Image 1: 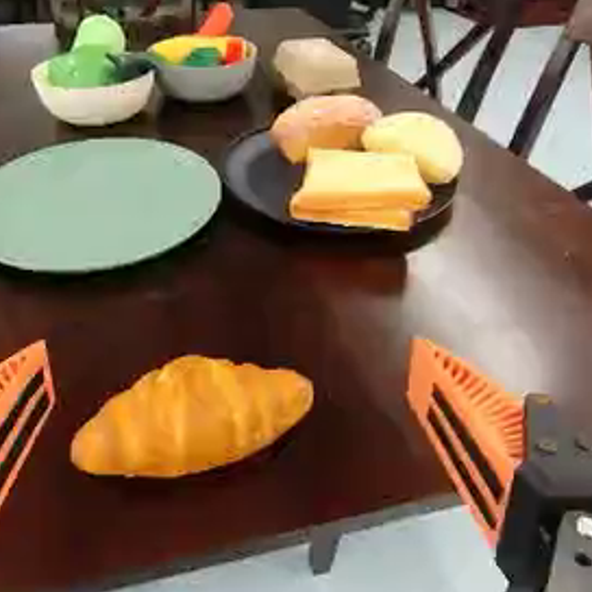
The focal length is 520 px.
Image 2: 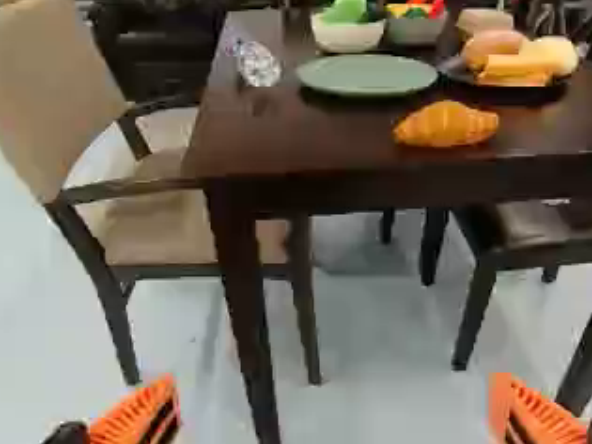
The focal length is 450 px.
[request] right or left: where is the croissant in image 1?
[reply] left
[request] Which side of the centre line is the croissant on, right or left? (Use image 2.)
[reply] right
